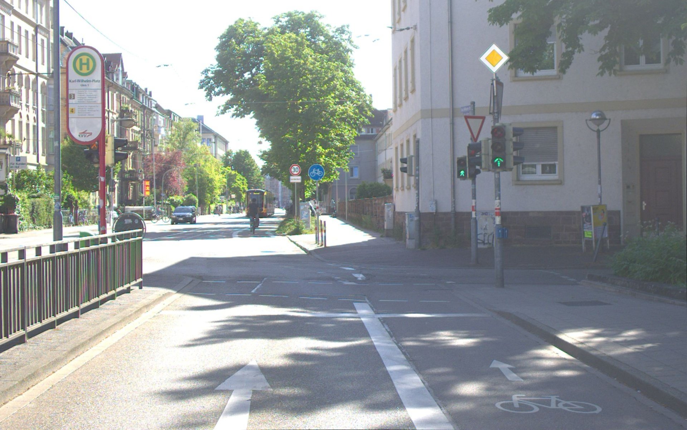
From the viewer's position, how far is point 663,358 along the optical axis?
11.5 metres

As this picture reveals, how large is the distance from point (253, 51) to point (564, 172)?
133ft

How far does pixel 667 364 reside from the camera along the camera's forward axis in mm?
11141

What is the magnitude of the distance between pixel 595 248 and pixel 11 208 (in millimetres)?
44242

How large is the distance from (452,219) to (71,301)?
2318 cm

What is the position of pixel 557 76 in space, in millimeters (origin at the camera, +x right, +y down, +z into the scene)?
(6235, -3832, 35400)

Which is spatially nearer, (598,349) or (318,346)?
(598,349)

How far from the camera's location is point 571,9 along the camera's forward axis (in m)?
29.6

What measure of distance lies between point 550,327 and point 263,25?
64.0m

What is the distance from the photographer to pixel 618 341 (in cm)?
1305

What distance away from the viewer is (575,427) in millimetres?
8597

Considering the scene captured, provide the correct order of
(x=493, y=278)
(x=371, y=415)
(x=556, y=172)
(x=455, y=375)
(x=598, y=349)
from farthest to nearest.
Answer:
(x=556, y=172)
(x=493, y=278)
(x=598, y=349)
(x=455, y=375)
(x=371, y=415)

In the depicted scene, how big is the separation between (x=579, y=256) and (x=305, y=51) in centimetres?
3630

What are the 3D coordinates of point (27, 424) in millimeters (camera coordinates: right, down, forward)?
(-2201, 1490, 8606)

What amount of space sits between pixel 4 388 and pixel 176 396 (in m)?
1.34

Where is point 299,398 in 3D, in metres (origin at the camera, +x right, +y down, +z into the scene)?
(-0.33, 1.49, 9.77)

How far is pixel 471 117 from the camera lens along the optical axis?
36.2 m

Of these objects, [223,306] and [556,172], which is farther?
[556,172]

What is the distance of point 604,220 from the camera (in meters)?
32.0

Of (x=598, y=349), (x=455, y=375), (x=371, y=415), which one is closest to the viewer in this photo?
(x=371, y=415)

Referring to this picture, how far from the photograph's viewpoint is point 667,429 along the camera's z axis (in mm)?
8478

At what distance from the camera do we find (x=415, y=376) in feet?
36.4

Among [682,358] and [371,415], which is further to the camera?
[682,358]
